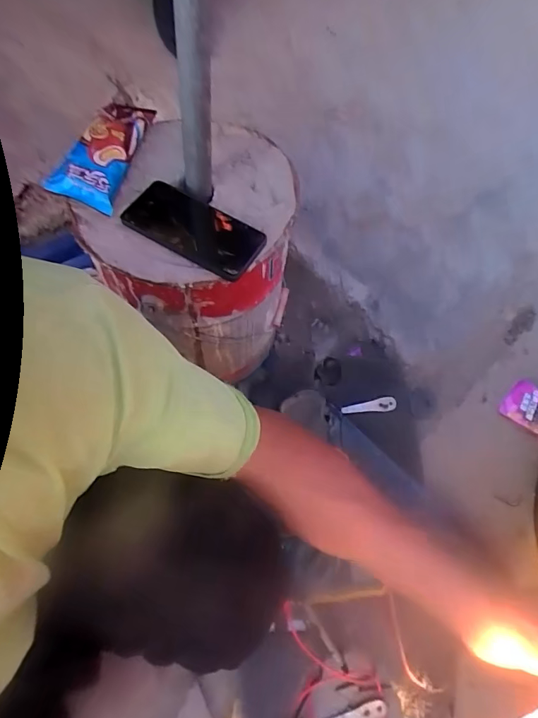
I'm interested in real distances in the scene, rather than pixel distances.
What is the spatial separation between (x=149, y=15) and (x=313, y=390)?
2.993 feet

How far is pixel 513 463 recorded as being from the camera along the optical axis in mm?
772

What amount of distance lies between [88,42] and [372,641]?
1.299 metres

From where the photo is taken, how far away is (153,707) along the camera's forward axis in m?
0.661

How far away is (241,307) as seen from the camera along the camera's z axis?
0.593 meters

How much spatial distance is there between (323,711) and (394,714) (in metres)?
0.099

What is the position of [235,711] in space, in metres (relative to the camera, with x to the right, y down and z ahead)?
(-0.046, 0.487, 0.607)

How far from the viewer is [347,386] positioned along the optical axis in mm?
863

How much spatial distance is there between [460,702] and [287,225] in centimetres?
69.4

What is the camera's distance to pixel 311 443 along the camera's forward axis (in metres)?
0.435

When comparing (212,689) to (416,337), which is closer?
(212,689)

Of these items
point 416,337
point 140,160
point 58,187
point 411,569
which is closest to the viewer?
point 411,569

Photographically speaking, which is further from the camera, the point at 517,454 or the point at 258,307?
the point at 517,454

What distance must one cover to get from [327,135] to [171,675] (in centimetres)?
110.0

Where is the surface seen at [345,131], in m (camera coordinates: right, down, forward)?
(0.176, -0.523, 1.008)

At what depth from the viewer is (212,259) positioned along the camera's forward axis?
511 millimetres

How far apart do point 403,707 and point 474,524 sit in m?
0.300

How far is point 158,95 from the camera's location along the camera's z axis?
93.5cm

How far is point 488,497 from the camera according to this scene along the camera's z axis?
30.01 inches

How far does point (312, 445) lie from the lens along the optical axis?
0.434 metres

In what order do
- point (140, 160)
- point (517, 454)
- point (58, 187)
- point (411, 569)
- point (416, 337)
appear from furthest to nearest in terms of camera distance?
1. point (416, 337)
2. point (517, 454)
3. point (140, 160)
4. point (58, 187)
5. point (411, 569)

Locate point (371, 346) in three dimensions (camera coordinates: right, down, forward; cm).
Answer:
(20.0, -2.4, 86.1)
